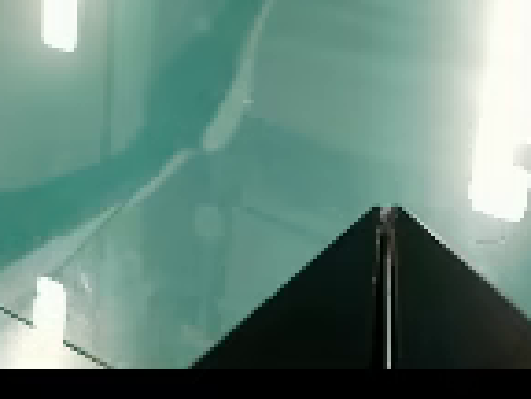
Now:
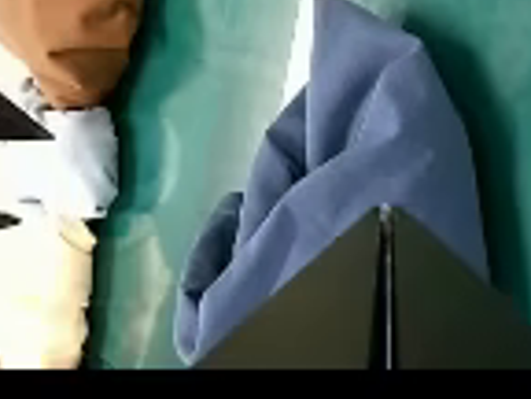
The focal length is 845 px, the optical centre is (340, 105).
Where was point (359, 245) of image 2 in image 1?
on the gripper
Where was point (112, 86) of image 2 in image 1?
out of view
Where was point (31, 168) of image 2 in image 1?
out of view
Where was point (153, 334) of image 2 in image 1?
out of view
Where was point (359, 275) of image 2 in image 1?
on the gripper
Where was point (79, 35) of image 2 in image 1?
out of view
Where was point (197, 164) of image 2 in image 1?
out of view
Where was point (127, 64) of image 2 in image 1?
out of view
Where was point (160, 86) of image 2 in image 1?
out of view
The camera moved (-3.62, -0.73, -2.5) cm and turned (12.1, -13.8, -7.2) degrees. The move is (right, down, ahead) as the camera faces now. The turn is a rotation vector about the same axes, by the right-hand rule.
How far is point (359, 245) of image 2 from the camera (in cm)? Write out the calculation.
Same point in image 1: it moves with the camera, so can't triangulate
Depth ≈ 14.7 cm
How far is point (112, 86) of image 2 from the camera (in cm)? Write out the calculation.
Same point in image 1: out of view, so can't triangulate
Depth ≈ 80.9 cm
